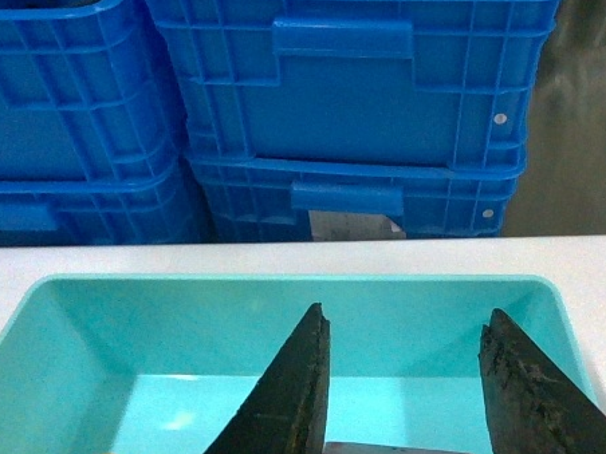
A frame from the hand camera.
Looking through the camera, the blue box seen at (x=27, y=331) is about 0.33 m away.
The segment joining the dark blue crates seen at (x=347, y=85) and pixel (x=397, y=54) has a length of 0.05 m.
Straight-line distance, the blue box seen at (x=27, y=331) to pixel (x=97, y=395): 0.08 m.
